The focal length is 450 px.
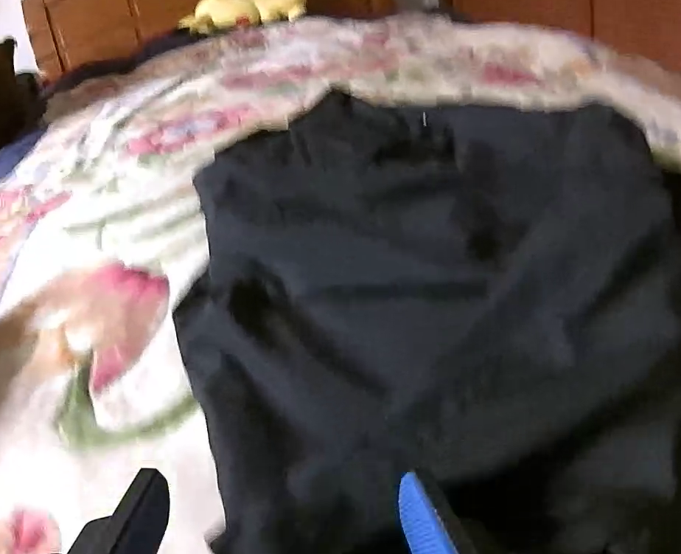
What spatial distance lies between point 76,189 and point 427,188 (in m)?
0.438

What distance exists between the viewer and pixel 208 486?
165 millimetres

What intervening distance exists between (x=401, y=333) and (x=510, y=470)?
101 mm

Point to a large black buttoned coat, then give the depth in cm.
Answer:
(442, 313), 22.6 cm

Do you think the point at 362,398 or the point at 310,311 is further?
the point at 310,311

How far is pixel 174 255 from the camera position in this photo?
32.3cm

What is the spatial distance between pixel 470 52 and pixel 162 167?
2.341 ft

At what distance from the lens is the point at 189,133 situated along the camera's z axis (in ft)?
1.950

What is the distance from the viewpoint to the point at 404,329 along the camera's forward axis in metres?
0.220

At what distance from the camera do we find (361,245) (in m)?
0.270

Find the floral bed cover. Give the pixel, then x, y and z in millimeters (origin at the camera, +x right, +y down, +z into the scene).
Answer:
(88, 254), at (-212, -27, 349)

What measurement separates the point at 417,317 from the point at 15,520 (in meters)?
0.222

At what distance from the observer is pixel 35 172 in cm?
65.6

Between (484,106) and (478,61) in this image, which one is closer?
(484,106)

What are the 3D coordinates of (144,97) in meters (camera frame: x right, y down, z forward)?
(-0.424, -0.430, 0.922)

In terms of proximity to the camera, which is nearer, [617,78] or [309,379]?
[309,379]

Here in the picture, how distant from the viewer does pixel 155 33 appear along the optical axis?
1.458m

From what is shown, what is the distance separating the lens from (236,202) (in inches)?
12.52

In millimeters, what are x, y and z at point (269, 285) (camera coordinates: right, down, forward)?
(-40, 5, 259)
